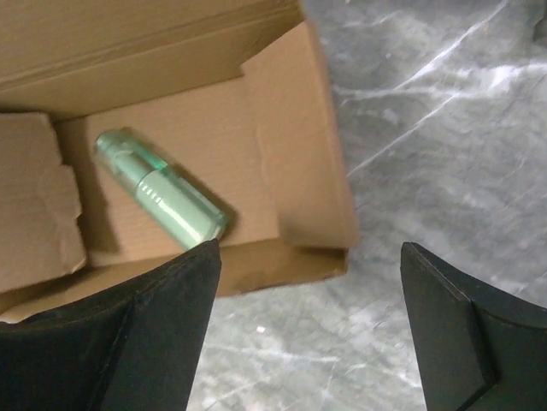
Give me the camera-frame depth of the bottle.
About 19.3 cm
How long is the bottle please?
About 8.5 cm
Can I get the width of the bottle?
About 2.5 cm
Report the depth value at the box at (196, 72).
About 18.1 cm
